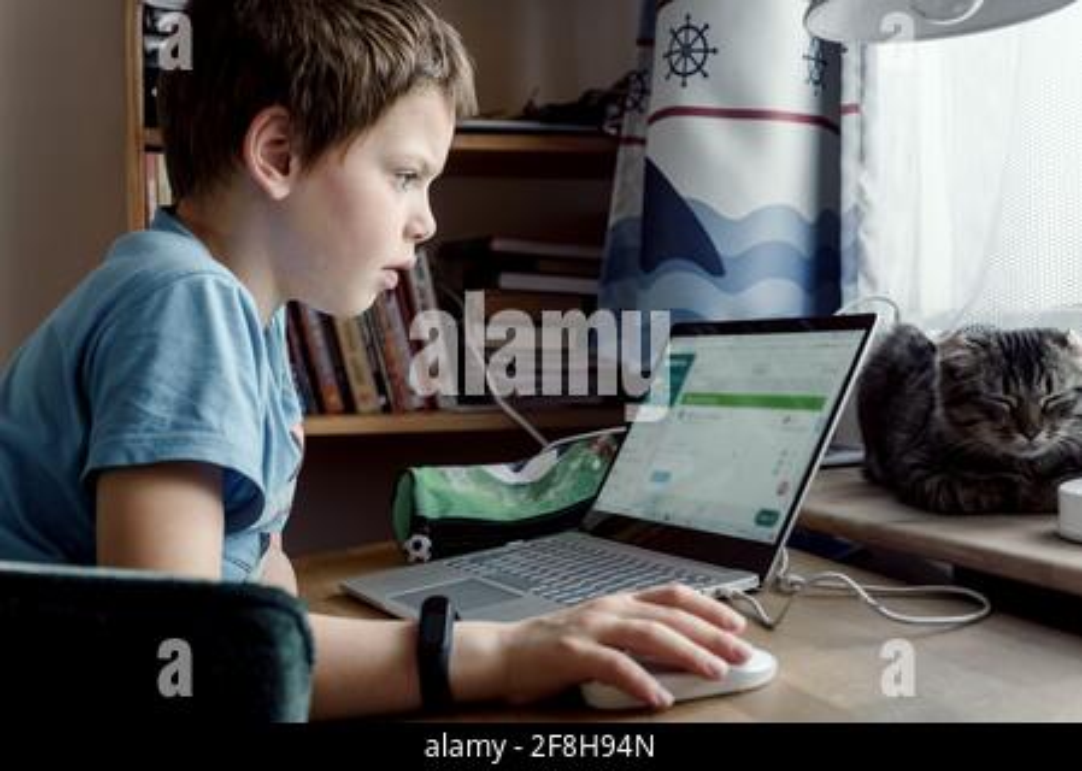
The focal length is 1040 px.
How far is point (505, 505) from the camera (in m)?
0.995
